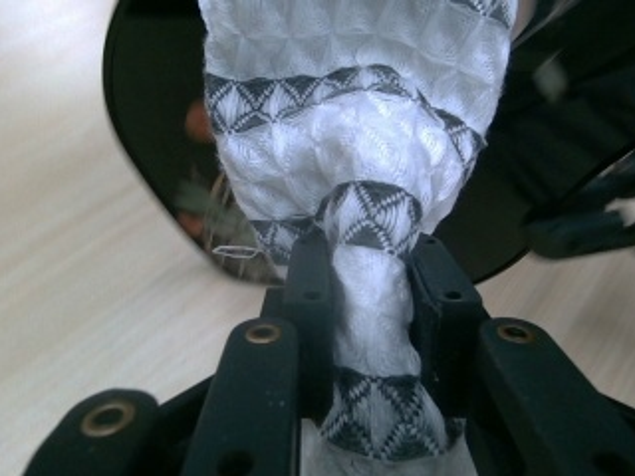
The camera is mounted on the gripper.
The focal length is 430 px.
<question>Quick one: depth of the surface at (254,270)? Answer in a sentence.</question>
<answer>Measured from the camera, the surface at (254,270) is 0.25 m away.</answer>
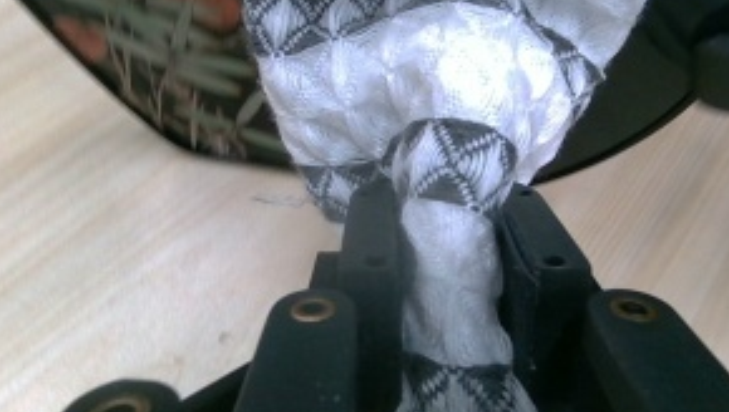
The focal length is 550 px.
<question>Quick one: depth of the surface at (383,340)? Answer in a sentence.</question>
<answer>Measured from the camera, the surface at (383,340) is 0.07 m away.</answer>
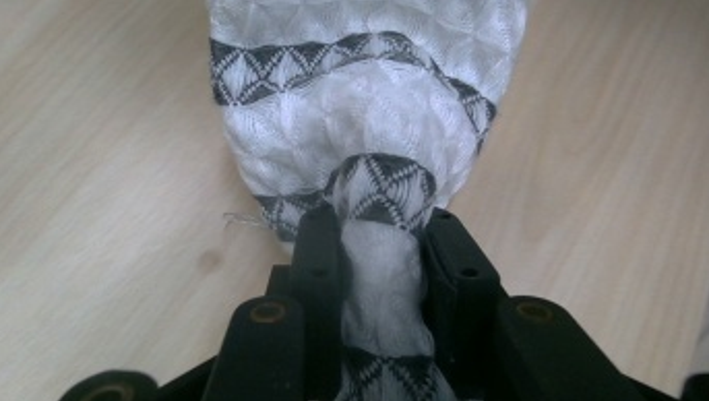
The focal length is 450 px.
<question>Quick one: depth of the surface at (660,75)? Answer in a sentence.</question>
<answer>Measured from the camera, the surface at (660,75) is 0.19 m away.</answer>
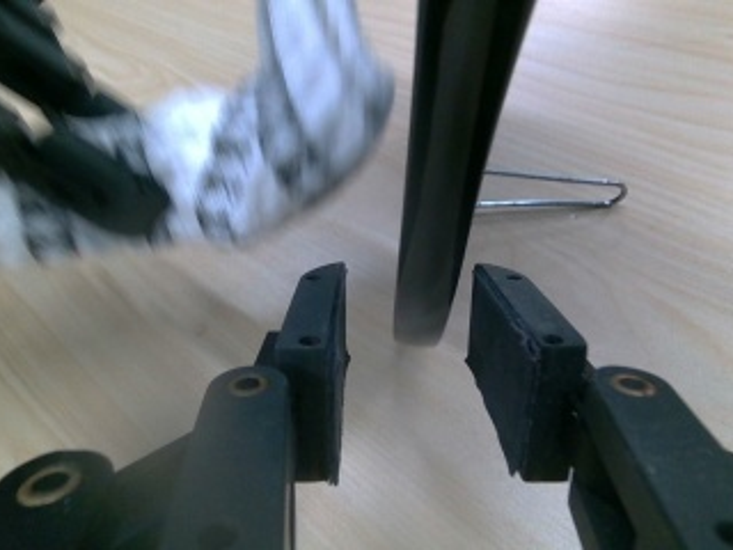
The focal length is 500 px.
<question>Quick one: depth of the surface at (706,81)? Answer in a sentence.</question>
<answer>Measured from the camera, the surface at (706,81) is 0.23 m away.</answer>
